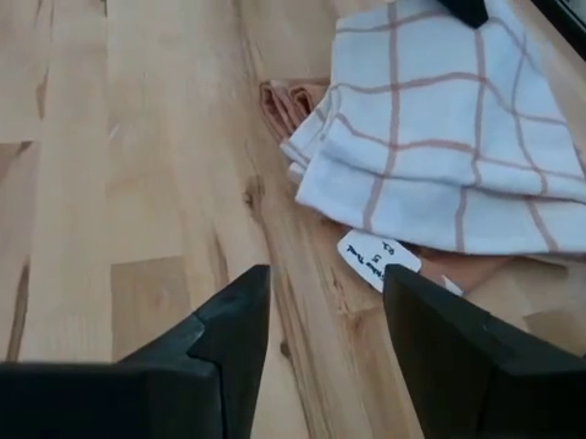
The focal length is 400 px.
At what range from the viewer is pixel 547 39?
48.7 centimetres

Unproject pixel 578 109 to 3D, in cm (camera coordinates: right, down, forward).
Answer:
(30.5, -11.8, 41.9)

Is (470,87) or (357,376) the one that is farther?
(470,87)

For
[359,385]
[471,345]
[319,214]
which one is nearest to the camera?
[471,345]

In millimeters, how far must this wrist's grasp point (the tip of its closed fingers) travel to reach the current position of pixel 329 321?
145

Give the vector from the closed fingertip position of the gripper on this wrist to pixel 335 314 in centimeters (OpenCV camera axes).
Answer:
(1.6, 4.2, 14.0)

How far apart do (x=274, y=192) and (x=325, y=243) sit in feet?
0.176

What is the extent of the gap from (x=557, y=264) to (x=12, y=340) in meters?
0.365

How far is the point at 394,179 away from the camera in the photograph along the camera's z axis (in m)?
0.279

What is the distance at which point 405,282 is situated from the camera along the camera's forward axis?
92mm

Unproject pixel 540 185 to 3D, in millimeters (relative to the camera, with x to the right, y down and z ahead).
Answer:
(186, -25, 295)

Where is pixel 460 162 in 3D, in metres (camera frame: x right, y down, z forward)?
(0.119, -0.040, 0.280)

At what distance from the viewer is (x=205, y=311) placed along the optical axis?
0.075 metres

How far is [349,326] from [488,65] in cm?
22.1

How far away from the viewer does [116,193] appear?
0.266 meters

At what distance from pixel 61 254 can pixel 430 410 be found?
23.0 centimetres

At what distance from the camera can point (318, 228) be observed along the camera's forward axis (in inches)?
11.04

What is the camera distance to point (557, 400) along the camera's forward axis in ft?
0.157

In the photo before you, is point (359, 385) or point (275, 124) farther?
point (275, 124)

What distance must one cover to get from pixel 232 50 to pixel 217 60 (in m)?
0.021

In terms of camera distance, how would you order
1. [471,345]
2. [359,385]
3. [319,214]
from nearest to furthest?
1. [471,345]
2. [359,385]
3. [319,214]

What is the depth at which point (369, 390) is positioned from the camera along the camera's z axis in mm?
229

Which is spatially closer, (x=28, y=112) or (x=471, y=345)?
(x=471, y=345)

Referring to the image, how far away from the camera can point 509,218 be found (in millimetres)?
289

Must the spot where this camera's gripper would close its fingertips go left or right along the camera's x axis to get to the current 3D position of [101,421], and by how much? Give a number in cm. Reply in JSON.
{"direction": "left", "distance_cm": 2.8}

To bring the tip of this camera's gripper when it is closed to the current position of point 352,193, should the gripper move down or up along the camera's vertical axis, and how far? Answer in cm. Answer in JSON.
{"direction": "up", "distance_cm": 3.7}

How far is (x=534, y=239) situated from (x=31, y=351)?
32.4 cm
